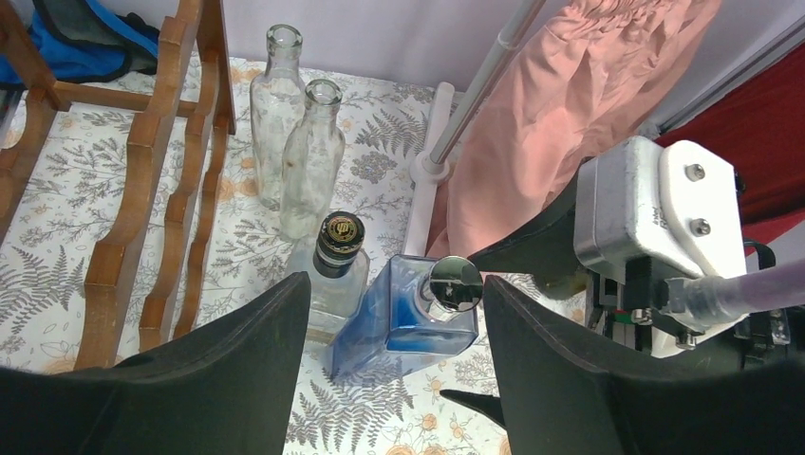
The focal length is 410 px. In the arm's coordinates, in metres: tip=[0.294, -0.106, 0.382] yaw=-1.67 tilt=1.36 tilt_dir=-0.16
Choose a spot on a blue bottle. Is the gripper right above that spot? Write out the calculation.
Blue bottle: pixel (412, 327)
Spot straight below the gripper: (310, 392)
Error right in the picture ≈ 0.036 m
Error up in the picture ≈ 0.011 m
Picture right, in the arm's axes = (cos(yaw), sin(yaw)) = (cos(-1.67), sin(-1.67)) = (-0.099, -0.995)
Picture up, in the arm's axes = (-sin(yaw), cos(yaw)) = (0.995, -0.099)
Move = error right × picture right + error up × picture up = 0.036 × (-0.099, -0.995) + 0.011 × (0.995, -0.099) = (0.007, -0.037) m
Target = tip + move = (0.294, -0.106) + (0.007, -0.037) = (0.301, -0.143) m
Distance to move = √(0.007² + (-0.037)²) = 0.038 m
Lined up (within 0.02 m)? 0.038 ≥ 0.02, so no
